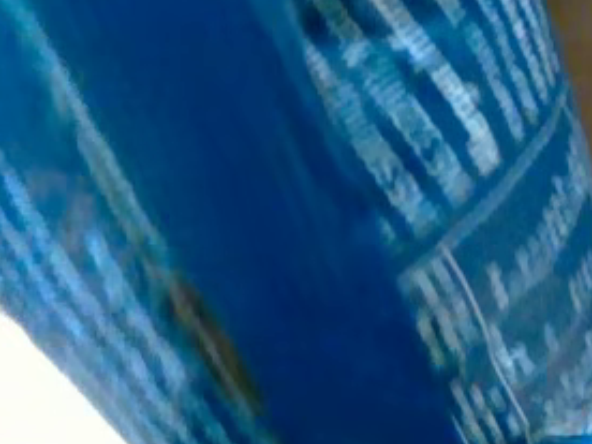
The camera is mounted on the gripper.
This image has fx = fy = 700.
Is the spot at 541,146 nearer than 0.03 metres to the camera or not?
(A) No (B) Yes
A
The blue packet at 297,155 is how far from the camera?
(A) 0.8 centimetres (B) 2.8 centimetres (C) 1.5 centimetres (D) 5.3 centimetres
D
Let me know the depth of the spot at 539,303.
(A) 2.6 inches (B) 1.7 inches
A
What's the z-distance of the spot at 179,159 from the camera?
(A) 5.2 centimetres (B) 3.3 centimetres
A
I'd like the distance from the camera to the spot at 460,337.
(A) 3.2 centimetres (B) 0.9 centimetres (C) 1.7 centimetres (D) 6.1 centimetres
D
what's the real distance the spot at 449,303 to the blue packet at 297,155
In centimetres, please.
1.9 centimetres
